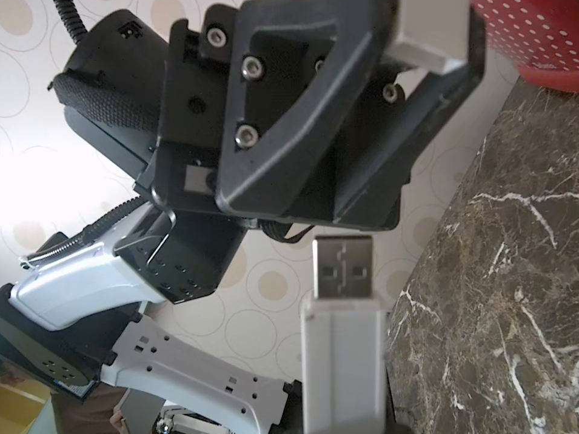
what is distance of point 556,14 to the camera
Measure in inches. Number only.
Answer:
11
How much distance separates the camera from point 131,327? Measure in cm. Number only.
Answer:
47
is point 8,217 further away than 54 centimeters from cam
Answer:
yep
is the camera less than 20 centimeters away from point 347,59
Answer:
yep
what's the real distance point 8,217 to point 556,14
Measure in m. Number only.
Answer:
0.91
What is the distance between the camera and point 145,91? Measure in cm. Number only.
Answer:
21
